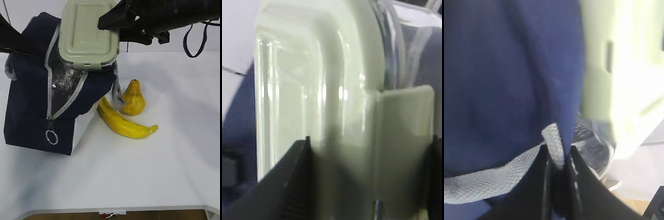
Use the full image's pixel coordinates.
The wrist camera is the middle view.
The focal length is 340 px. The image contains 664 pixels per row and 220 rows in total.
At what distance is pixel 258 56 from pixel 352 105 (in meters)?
0.070

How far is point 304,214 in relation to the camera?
0.336ft

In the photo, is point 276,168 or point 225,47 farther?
point 225,47

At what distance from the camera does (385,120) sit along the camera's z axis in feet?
0.301

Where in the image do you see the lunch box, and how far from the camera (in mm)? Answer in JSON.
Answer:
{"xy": [357, 127], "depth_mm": 95}

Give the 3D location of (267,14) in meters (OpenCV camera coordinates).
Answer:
(-0.025, -0.038, 0.136)

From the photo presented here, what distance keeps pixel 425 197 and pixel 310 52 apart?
5.9cm

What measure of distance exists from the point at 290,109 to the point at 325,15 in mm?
45

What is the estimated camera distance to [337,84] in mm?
99

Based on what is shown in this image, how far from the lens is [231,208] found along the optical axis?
8.1 cm

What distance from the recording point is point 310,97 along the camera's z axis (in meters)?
0.113

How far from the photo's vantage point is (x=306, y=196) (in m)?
0.104

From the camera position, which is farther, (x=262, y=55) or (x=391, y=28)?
(x=262, y=55)

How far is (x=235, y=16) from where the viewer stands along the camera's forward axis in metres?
0.945

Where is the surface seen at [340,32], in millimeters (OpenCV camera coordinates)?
(2, -23, 98)

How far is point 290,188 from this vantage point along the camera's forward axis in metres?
0.088

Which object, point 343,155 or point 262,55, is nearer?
point 343,155

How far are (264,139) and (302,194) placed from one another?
0.214 ft
